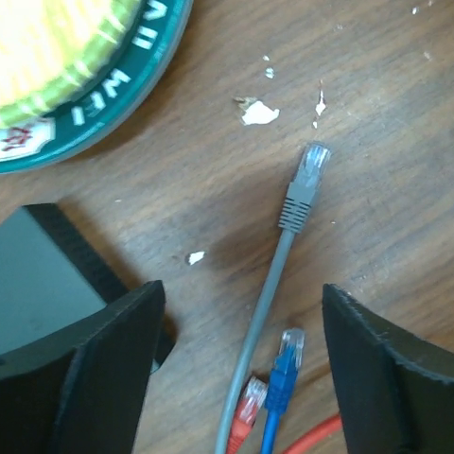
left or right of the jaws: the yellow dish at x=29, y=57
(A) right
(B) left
(B) left
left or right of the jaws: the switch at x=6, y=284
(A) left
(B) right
(A) left
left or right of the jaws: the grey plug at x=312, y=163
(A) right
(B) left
(A) right
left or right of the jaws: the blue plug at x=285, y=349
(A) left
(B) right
(B) right
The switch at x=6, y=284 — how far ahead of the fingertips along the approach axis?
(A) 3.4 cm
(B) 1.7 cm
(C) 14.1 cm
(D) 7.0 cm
(B) 1.7 cm
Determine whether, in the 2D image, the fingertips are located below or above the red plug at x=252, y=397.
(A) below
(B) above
(B) above
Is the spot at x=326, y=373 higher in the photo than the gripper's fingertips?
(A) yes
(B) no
(B) no
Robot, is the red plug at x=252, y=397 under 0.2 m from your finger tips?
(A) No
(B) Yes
(B) Yes
